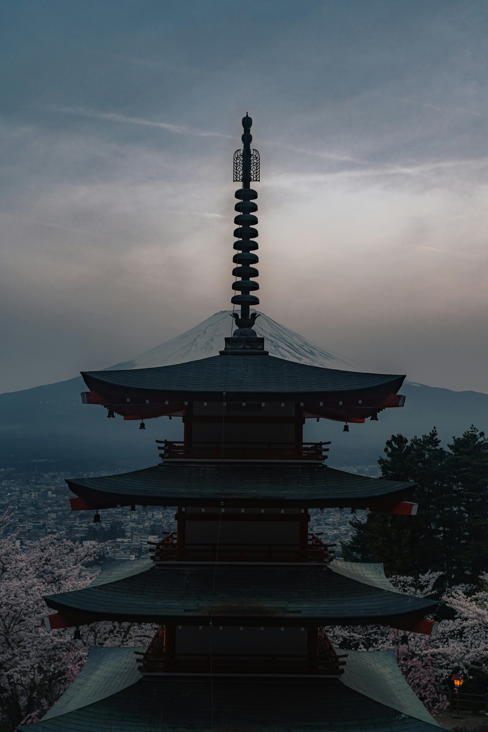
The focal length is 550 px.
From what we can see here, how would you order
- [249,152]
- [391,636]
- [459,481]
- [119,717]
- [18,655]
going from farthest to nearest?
[459,481], [391,636], [18,655], [249,152], [119,717]

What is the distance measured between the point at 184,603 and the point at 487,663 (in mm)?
25889

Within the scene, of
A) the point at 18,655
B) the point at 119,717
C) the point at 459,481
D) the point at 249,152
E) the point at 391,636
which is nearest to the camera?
the point at 119,717

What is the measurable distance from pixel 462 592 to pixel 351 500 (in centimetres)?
2752

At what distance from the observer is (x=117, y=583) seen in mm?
12531

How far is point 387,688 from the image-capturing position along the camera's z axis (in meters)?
13.8

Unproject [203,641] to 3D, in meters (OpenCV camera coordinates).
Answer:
(-0.93, 6.35, 12.73)

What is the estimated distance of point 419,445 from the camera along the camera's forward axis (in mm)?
46188

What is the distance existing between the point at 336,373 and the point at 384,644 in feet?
86.8

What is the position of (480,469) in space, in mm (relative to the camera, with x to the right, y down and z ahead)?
(18375, 8022, 42844)

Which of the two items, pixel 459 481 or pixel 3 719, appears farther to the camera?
pixel 459 481

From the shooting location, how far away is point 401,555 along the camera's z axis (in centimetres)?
3872

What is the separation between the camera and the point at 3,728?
2795cm

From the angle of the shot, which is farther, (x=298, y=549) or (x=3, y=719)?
(x=3, y=719)

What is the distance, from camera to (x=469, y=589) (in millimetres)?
38000

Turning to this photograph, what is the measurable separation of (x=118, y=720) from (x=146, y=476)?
498 cm

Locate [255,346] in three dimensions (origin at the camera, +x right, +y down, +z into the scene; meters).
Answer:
(0.33, -0.54, 15.54)

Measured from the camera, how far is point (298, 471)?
1344 cm

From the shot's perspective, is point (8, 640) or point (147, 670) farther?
point (8, 640)

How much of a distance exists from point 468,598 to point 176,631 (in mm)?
26626

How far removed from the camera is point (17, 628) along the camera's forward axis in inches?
1148

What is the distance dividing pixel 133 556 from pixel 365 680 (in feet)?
186

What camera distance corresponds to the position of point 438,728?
11.2 meters
